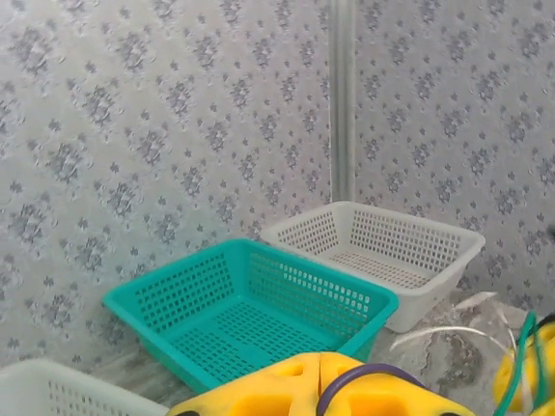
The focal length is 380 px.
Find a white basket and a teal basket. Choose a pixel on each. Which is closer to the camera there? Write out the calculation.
White basket: pixel (415, 256), depth ≈ 76.3 cm
Teal basket: pixel (238, 306), depth ≈ 67.4 cm
Compare the depths: 67.4 < 76.3
Closer to the camera: teal basket
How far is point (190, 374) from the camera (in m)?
0.389
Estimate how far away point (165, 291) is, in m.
0.600
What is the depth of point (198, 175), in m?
0.628
